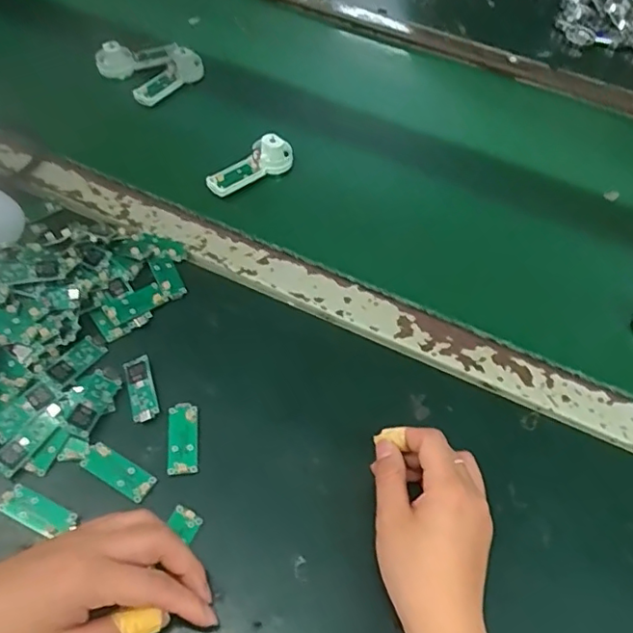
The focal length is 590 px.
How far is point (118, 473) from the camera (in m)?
0.38
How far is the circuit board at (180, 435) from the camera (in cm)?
40.4
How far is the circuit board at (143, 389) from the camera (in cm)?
42.1
